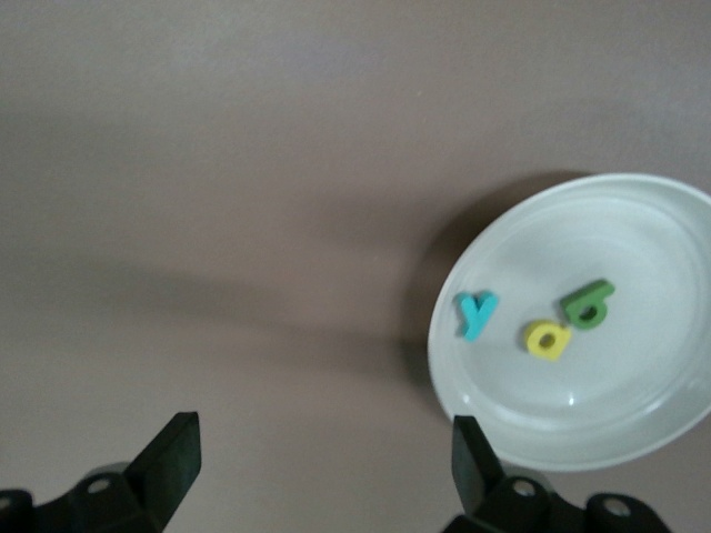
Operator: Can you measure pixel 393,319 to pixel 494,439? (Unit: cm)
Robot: 10.9
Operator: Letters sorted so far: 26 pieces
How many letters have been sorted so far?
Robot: So far, 26 pieces have been sorted.
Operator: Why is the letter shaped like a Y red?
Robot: The letter shaped like a Y isn't red; it's light blue.
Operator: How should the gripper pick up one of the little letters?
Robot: Close the jaws gently on the letter's sides and lift it straight up so the dish isn't knocked.
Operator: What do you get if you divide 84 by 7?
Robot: Dividing 84 by 7 gives 12.
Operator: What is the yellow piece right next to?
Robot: The green piece
